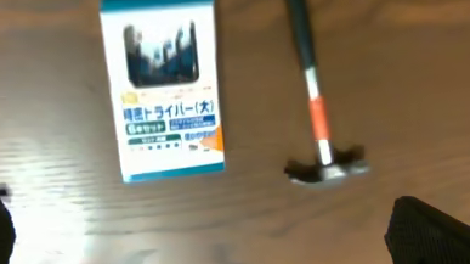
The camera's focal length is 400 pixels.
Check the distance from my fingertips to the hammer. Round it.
~26 centimeters
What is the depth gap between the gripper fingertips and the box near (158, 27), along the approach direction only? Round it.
~19 centimeters
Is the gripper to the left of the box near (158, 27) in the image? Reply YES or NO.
NO
